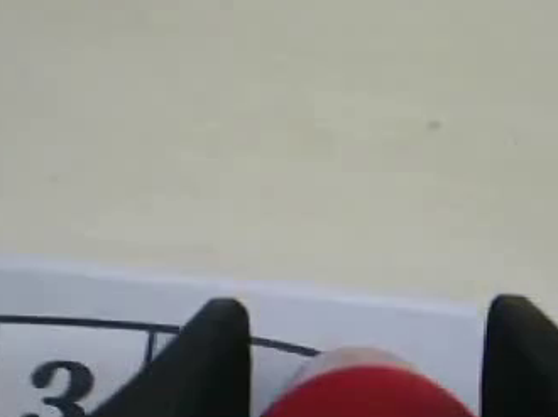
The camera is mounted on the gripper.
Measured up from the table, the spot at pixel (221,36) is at zero millimetres.
